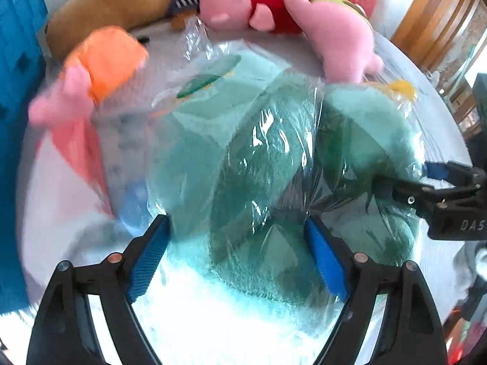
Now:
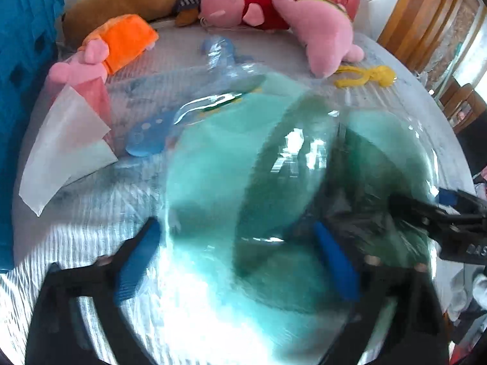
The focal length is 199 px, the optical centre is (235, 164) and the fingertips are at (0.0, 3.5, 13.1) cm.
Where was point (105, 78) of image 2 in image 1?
[90, 111]
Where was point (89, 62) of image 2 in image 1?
[69, 96]
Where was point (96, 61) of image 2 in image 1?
[77, 94]
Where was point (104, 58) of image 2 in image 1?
[87, 88]
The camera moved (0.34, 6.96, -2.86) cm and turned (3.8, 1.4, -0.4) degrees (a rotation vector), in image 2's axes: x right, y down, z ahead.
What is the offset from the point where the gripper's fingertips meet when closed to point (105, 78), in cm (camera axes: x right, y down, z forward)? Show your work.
In image 1: (90, 111)
Lens distortion: too large to triangulate
Depth ~ 22.4 cm
Right of the camera ~ -19.2 cm
Down from the camera ~ -12.6 cm
From the fingertips = (right, down, depth) - fingertips = (-19.2, -12.6, 22.4) - (0.0, 3.5, 13.1) = (-19.2, -16.1, 9.3) cm
Would closing now pinch that exact spot? no
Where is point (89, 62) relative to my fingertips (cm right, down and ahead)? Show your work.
In image 1: (69, 96)
Lens distortion: too large to triangulate
Depth ~ 18.7 cm
Right of the camera ~ -19.9 cm
Down from the camera ~ -13.8 cm
From the fingertips = (right, down, depth) - fingertips = (-19.9, -13.8, 18.7) - (0.0, 3.5, 13.1) = (-19.9, -17.3, 5.6) cm
Would closing now pinch that exact spot? no
